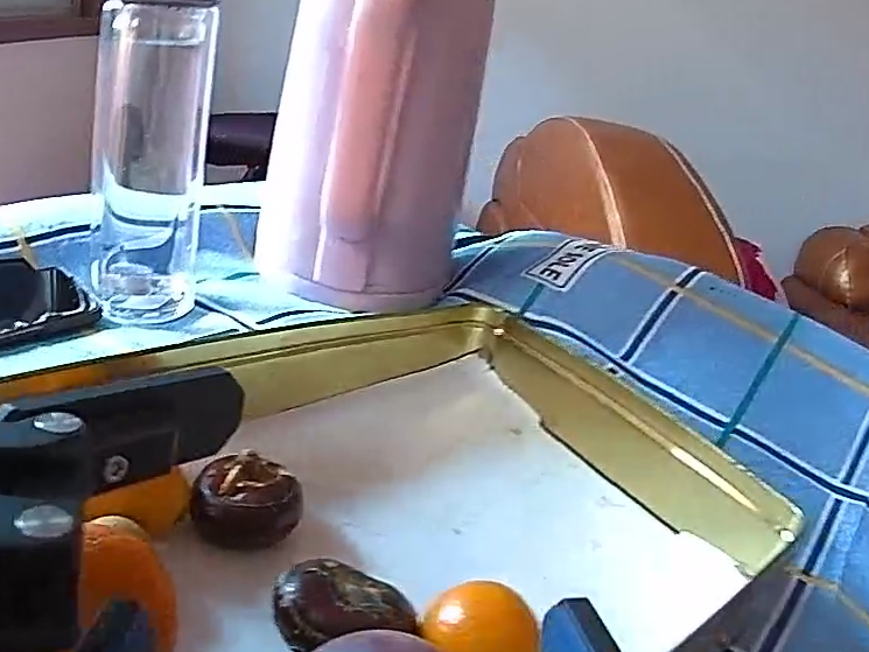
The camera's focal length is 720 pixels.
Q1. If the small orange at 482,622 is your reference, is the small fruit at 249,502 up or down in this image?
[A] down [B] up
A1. [B] up

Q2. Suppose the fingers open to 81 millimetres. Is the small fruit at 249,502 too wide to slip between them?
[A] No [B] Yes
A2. [A] No

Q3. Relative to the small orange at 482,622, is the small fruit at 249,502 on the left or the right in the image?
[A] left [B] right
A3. [A] left

